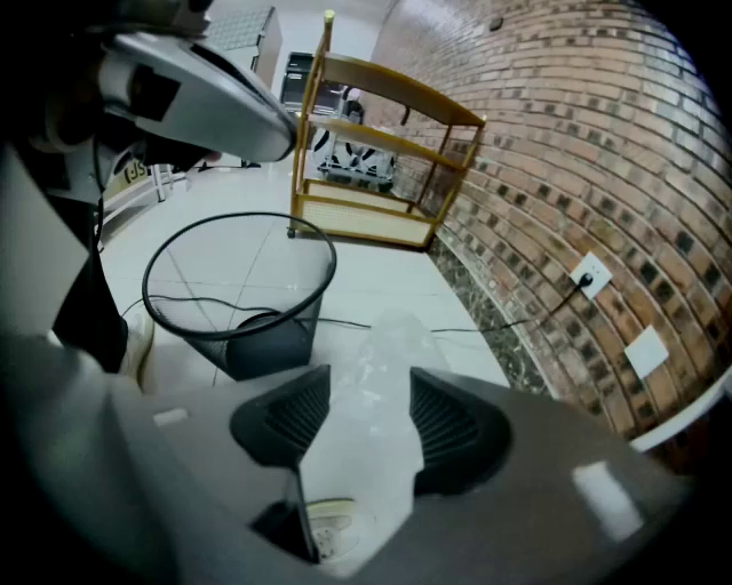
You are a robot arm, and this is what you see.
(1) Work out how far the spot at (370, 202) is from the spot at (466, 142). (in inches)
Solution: 23.0in
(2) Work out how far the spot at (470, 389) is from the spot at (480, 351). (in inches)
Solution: 23.0in
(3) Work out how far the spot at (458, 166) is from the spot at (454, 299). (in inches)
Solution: 21.9in
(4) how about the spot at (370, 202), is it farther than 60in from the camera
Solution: no
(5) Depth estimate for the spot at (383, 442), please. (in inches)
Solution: 10.6in
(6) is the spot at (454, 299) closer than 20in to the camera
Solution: no
